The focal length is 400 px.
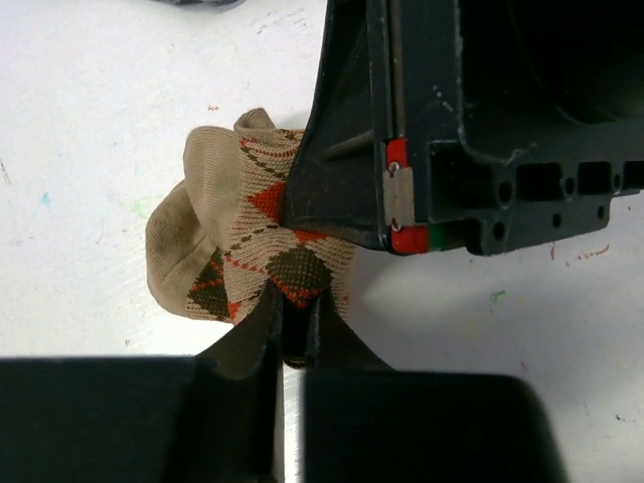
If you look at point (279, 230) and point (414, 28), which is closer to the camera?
point (414, 28)

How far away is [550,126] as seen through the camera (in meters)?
0.07

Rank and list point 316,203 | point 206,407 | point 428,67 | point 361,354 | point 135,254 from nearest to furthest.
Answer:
1. point 206,407
2. point 428,67
3. point 361,354
4. point 316,203
5. point 135,254

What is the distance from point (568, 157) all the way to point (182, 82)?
0.634 feet

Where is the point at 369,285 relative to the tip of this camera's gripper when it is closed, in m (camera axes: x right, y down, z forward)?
(0.028, 0.001, 0.026)

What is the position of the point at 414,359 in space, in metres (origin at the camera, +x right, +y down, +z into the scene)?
(0.040, 0.049, 0.168)

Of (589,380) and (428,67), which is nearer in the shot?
(428,67)

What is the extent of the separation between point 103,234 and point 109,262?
0.049ft

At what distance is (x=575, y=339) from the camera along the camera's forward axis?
159 mm

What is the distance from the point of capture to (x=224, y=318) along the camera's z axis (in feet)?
0.54

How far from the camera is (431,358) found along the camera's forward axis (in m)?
0.17

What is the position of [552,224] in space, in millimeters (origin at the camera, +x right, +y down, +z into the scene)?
(48, -4, 81)

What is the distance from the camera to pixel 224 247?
0.480 feet

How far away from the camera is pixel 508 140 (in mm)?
64

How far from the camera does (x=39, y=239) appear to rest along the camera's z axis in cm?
20.8

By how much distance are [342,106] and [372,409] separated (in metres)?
0.10

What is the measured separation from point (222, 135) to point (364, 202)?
0.07 m

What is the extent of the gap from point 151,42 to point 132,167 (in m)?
0.07

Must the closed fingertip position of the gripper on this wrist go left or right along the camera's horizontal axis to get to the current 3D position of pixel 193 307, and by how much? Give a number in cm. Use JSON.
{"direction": "left", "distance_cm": 4.7}

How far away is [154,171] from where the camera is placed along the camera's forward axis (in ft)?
0.67

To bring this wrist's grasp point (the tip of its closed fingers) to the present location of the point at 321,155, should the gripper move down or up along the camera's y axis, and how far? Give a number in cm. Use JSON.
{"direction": "up", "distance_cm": 4.5}

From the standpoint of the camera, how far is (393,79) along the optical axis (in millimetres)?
67

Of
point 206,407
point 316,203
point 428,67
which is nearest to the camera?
point 206,407

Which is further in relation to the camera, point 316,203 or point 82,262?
point 82,262

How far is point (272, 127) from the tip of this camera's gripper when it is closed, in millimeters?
67

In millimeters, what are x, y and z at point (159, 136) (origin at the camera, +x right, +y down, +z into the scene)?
(-84, -57, 205)

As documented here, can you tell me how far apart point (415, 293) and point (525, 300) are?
46 mm
